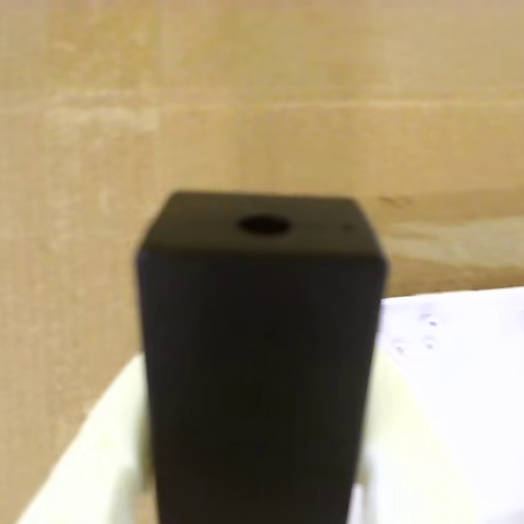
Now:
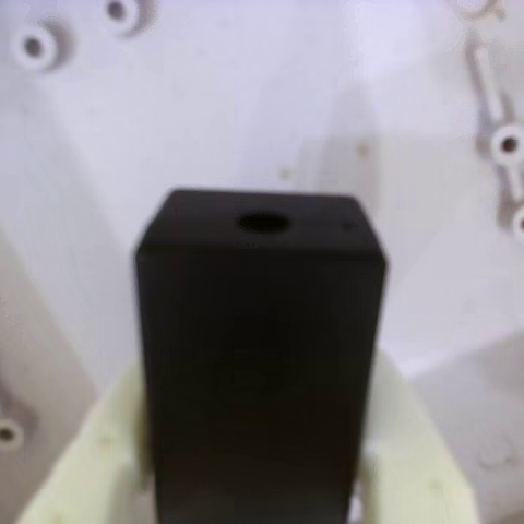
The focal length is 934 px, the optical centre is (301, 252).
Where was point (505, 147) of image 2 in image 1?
out of view
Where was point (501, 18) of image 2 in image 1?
out of view
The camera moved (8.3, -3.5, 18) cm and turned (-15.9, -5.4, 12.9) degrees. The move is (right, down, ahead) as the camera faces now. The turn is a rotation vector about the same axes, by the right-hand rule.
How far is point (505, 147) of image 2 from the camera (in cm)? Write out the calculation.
In image 1: out of view, so can't triangulate
Estimated depth ≈ 11.5 cm
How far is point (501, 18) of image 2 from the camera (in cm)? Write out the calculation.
In image 1: out of view, so can't triangulate
Estimated depth ≈ 11.2 cm
